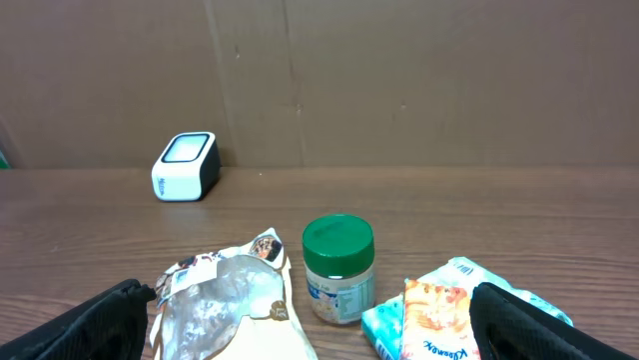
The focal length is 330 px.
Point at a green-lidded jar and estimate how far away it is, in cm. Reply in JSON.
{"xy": [337, 244], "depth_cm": 28.4}
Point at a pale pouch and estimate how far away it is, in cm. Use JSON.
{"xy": [227, 316], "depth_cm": 29.1}
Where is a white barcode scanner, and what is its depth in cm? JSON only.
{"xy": [185, 171], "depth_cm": 54.3}
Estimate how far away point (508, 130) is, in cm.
55.3
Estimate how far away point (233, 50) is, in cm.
58.9
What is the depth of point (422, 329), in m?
0.237
